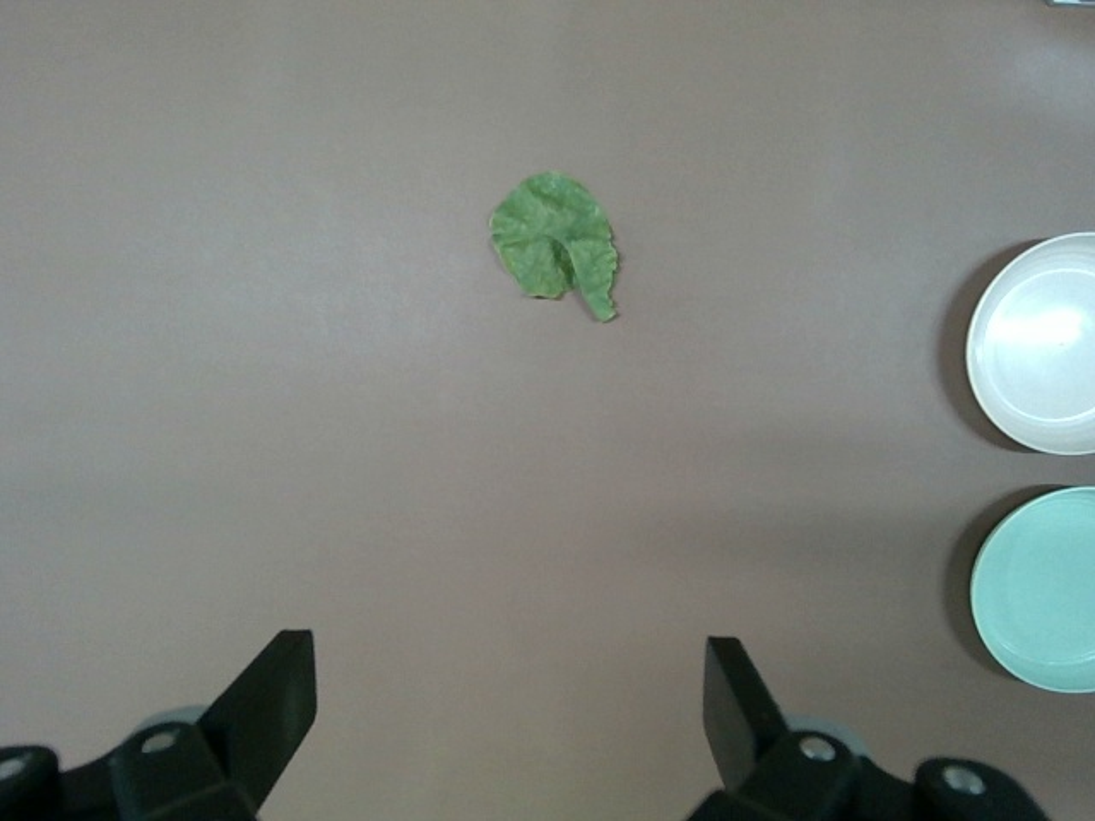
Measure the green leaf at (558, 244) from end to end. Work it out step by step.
True span ≈ 14.8 cm
Edges: (515, 189), (614, 316)
Apparent span = √((614 − 515)² + (316 − 189)²) = 161 px
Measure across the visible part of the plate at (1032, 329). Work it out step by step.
True span ≈ 18.0 cm
Edges: (1030, 248), (1030, 447)
Apparent span = 447 − 248 = 199 px
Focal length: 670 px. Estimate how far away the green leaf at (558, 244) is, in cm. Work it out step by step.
Distance from the camera = focal length × true span ÷ apparent span = 670 × 14.8 ÷ 161 = 61.6 cm
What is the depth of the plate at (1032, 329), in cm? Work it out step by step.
Distance from the camera = focal length × true span ÷ apparent span = 670 × 18.0 ÷ 199 = 60.6 cm
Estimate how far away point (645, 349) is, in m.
0.624
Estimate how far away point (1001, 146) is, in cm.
59.7
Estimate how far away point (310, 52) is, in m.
0.604
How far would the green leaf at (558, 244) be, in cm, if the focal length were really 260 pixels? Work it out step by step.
Distance from the camera = focal length × true span ÷ apparent span = 260 × 14.8 ÷ 161 = 23.9 cm
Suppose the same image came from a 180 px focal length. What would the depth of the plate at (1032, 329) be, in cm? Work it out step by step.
Distance from the camera = focal length × true span ÷ apparent span = 180 × 18.0 ÷ 199 = 16.3 cm
